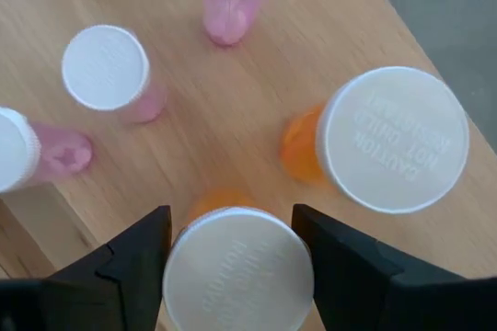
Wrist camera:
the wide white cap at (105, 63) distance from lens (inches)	3.6
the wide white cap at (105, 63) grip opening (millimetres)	26
